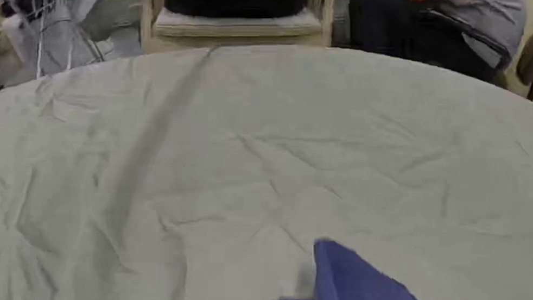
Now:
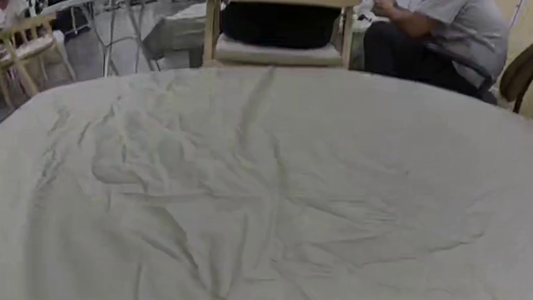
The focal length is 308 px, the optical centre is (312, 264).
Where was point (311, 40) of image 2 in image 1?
[279, 5]
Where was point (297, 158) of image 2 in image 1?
out of view
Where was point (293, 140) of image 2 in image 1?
[205, 239]
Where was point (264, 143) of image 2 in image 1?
[140, 260]
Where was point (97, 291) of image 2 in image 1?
out of view
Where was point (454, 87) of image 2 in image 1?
[462, 65]
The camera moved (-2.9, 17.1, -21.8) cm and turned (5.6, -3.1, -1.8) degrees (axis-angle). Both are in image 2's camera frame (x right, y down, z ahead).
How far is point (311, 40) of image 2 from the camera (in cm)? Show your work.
Match in image 1: (279, 5)
Lens distortion: too large to triangulate
Depth by eye ≈ 91.9 cm
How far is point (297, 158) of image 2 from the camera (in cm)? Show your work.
Match in image 1: out of view, so can't triangulate
Depth by eye ≈ 37.5 cm
